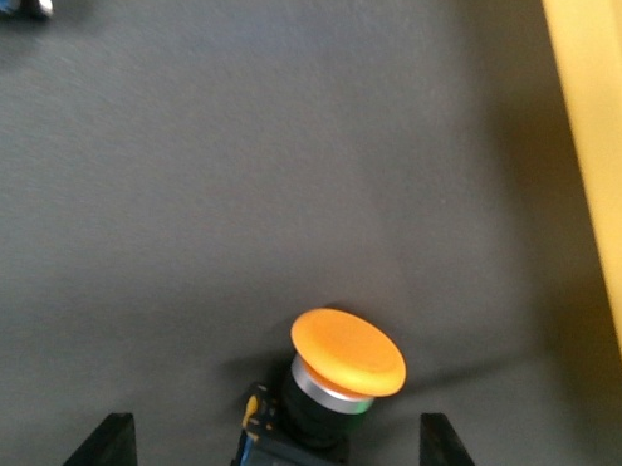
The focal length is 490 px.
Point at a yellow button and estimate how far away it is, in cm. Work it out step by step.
Position in the image: (344, 348)
Edge pixels: (294, 321), (401, 385)
Span in the image = sqrt((401 - 294)^2 + (385 - 321)^2) = 125 px
True span ≈ 4.0 cm
Distance = focal length * true span / span in the image = 490 * 4.0 / 125 = 15.7 cm
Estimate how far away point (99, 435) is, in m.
0.13
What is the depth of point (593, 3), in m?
0.11
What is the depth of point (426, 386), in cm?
18.2
